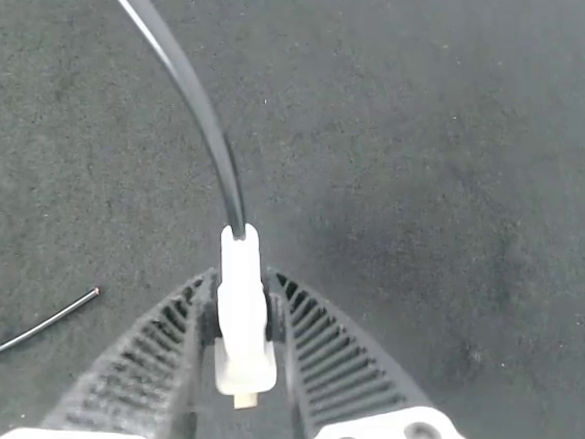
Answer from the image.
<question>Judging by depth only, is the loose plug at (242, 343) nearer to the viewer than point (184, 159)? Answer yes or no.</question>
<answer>yes</answer>
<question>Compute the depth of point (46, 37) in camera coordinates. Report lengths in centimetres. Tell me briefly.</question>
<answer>The camera sees point (46, 37) at a depth of 22.6 centimeters.</answer>
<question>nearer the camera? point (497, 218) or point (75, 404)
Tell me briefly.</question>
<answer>Between point (497, 218) and point (75, 404), the one closer to the camera is point (75, 404).</answer>
